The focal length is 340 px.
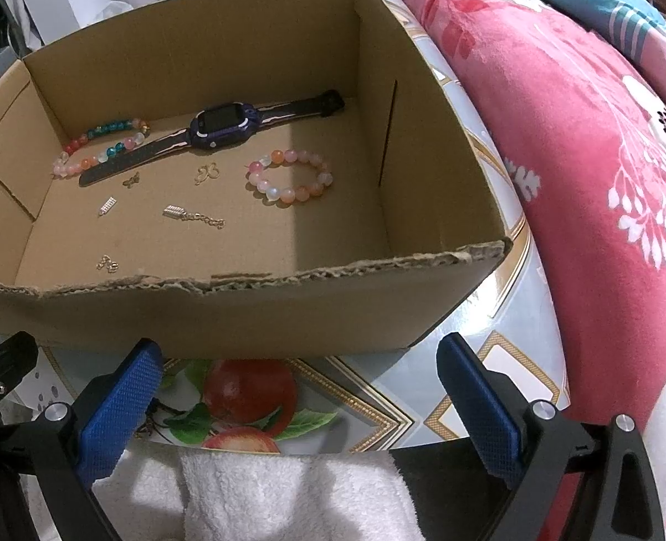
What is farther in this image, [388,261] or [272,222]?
[272,222]

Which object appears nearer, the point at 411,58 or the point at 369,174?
the point at 411,58

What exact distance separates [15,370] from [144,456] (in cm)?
11.0

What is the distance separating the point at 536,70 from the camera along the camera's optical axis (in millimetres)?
259

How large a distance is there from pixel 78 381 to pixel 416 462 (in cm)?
22.0

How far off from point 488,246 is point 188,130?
0.25 metres

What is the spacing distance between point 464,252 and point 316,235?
0.14 m

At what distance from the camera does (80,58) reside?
0.18 m

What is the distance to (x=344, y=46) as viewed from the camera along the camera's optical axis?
8.75 inches

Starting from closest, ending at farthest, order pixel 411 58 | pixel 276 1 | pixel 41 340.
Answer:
pixel 411 58 < pixel 41 340 < pixel 276 1

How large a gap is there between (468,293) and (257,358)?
0.12 metres

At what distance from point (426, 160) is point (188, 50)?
8.19 inches

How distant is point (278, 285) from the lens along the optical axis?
7.8 cm

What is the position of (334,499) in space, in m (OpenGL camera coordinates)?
(0.005, -0.129, -0.160)

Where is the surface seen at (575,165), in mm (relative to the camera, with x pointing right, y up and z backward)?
(205, 81, -221)

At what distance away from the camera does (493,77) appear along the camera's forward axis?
29.3 cm

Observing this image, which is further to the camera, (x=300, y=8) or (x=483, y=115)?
(x=483, y=115)

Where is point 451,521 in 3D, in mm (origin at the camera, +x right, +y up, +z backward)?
(84, -169, -174)

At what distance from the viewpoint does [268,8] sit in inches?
7.33

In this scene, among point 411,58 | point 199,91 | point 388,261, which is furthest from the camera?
point 199,91

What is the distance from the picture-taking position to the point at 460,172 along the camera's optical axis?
0.10 metres

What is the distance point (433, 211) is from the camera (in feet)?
0.42

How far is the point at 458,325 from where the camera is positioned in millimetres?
186
